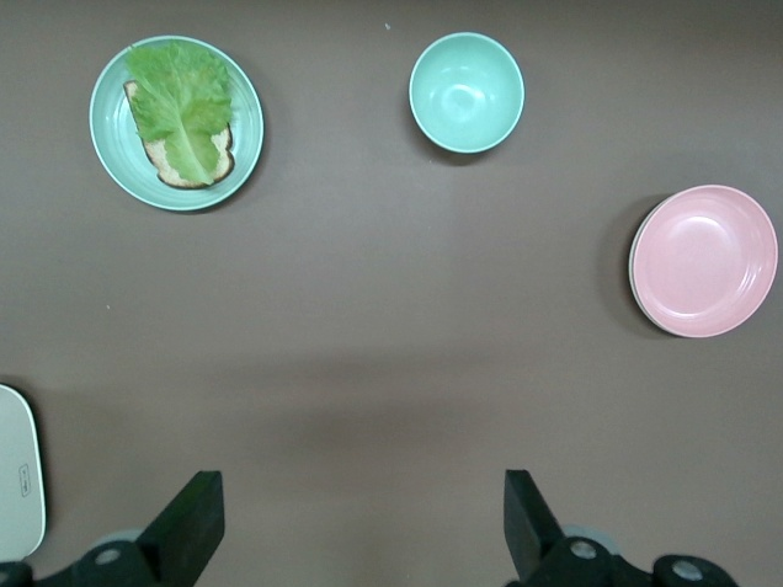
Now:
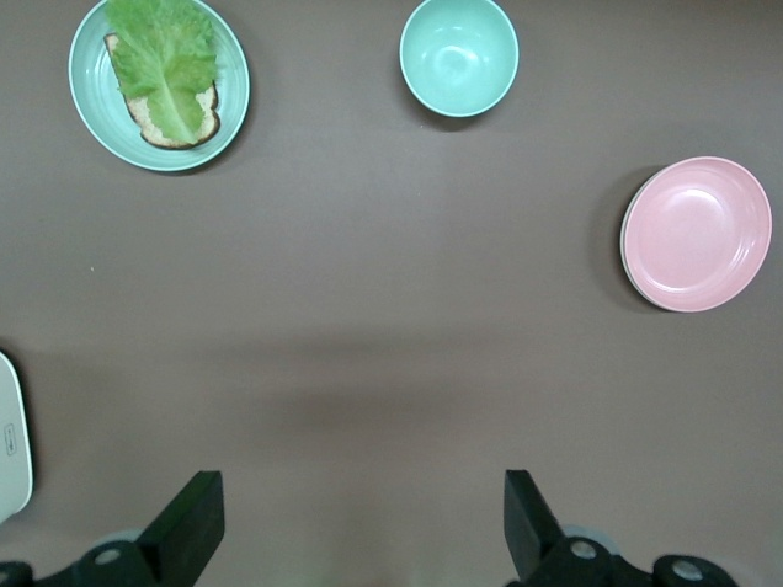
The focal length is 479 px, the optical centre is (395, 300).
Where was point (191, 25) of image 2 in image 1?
[207, 71]
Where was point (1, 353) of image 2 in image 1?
[18, 393]
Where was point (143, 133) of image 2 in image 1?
[160, 174]
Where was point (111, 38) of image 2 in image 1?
[130, 85]
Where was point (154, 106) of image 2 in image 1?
[171, 148]
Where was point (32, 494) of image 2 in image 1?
[45, 534]
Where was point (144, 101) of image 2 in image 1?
[161, 144]
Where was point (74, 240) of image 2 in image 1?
[91, 279]
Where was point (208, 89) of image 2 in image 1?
[223, 130]
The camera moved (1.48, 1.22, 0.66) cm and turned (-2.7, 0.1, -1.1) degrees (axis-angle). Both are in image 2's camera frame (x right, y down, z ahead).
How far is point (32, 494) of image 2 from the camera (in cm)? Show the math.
In image 1: (45, 534)
Lens distortion: small
With the camera's turn undone = (45, 534) rotated by (2.7, -0.1, 1.1) degrees = (47, 500)
Disparity in x = 47 - 32 = 15 px
Pixels from centre = 47 - 395 = -348 px
Depth = (focal length * move right - pixels from centre * move ahead) / disparity = (479 * 1.48 - (-348) * 0.66) / 15 = (708.92 - (-229.68)) / 15 = 938.6 / 15 = 62.6 cm
